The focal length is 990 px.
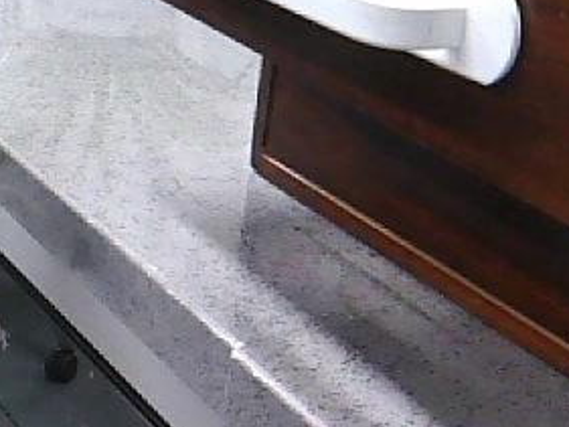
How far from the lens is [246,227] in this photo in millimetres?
525

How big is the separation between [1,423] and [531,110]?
0.524 metres

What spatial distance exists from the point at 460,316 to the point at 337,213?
0.105 m

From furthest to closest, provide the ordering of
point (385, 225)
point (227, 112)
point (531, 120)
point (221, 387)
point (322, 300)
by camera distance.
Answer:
1. point (227, 112)
2. point (385, 225)
3. point (322, 300)
4. point (221, 387)
5. point (531, 120)

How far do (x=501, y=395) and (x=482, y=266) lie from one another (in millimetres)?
75

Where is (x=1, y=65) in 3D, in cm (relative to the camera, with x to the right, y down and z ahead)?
(-19.3, -10.1, 72.4)

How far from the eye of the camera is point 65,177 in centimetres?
55.8

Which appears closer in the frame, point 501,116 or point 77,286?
point 501,116

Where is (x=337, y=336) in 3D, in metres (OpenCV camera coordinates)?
(0.023, 0.054, 0.433)

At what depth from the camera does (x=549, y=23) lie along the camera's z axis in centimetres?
28.3

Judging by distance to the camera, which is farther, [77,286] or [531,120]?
[77,286]

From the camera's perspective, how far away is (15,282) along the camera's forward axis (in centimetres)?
64.7

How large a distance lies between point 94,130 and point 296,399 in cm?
29.5

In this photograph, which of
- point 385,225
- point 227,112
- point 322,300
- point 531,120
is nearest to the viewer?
point 531,120

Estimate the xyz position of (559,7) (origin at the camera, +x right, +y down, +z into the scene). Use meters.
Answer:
(0.078, -0.059, 0.279)

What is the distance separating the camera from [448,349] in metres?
0.432

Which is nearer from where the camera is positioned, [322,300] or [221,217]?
[322,300]

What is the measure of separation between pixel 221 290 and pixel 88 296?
99mm

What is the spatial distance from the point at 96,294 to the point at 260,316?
0.375 ft

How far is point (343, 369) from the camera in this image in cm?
40.9

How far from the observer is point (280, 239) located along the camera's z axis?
515 mm

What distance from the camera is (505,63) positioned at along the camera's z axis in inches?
11.65

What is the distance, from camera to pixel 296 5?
0.328 m
